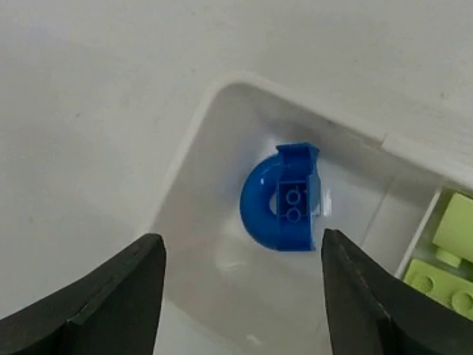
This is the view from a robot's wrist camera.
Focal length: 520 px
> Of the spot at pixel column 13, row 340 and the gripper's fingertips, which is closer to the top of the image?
the gripper's fingertips
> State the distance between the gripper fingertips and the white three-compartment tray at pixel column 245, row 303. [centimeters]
approximately 11.1 cm
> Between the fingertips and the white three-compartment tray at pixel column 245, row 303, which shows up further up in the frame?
the fingertips
